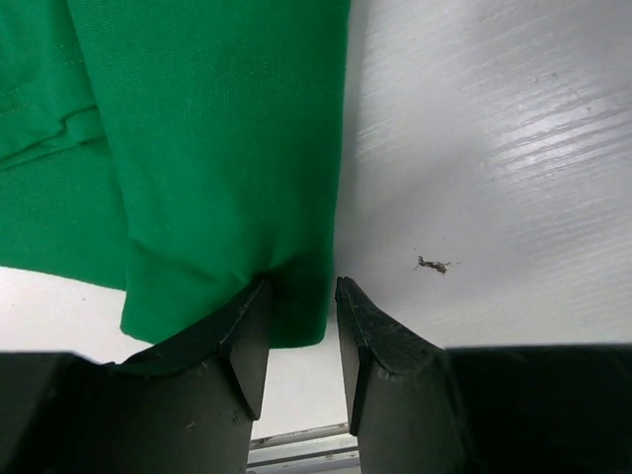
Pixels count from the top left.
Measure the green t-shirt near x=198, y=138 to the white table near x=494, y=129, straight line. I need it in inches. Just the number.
3.9

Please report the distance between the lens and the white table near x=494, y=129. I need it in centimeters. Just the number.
13.3

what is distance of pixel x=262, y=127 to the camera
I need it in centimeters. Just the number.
12.2

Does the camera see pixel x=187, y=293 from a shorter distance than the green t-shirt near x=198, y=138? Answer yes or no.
no

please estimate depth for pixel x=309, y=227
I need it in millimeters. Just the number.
140

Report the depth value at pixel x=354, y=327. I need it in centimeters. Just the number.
9.6

